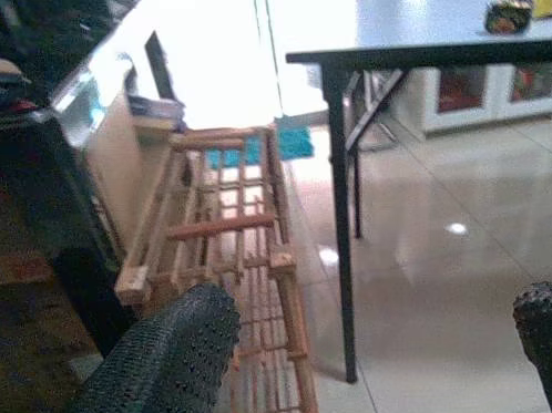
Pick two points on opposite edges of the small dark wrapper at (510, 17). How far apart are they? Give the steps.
Actual size ~ 5.2 cm
Endpoints: (486, 17), (530, 17)
Size in pixels = 530 - 486 = 44 px
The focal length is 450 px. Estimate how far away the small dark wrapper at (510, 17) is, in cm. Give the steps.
Distance from the camera = focal length * actual size / size in pixels = 450 * 5.2 / 44 = 53.2 cm
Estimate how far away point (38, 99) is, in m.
0.50
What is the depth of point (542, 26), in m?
0.57
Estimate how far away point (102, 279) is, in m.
0.60
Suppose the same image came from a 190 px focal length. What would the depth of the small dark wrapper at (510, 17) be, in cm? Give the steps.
Distance from the camera = focal length * actual size / size in pixels = 190 * 5.2 / 44 = 22.5 cm
